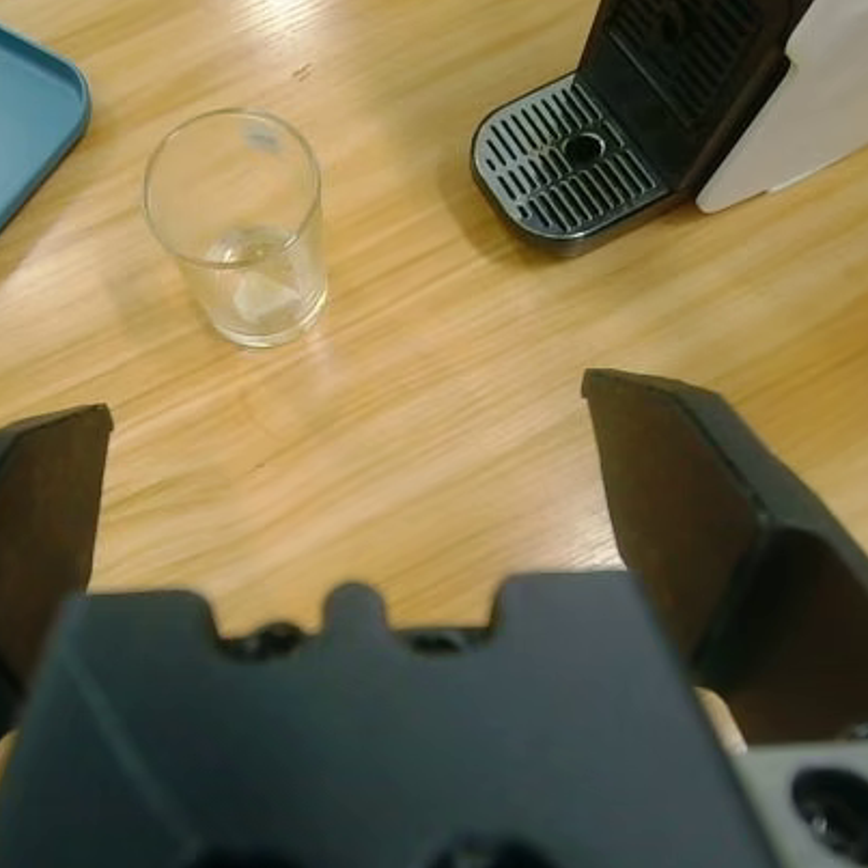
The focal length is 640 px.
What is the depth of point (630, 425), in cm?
10.6
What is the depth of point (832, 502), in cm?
29.3
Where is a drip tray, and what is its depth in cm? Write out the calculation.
Location: (556, 164)
Endpoints: (510, 104), (612, 232)
Span in pixels = √((612 − 510)² + (232 − 104)²) = 164 px
Actual span ≈ 8.5 cm
Distance = focal length × actual span / span in pixels = 640 × 8.5 / 164 = 33.2 cm
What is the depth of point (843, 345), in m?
0.312
